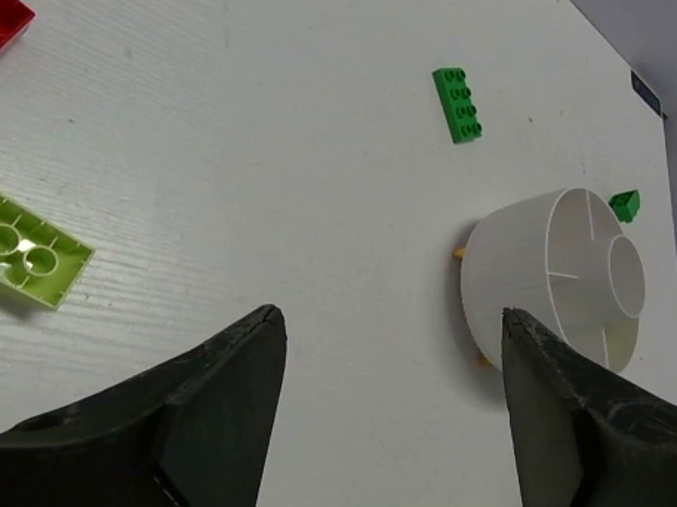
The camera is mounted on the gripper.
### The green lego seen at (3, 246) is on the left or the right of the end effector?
Left!

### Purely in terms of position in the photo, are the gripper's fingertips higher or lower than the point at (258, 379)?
The gripper's fingertips are higher in the photo.

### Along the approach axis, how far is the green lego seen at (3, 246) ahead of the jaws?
2.8 inches along the approach axis.

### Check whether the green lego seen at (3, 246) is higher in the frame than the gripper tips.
Yes.

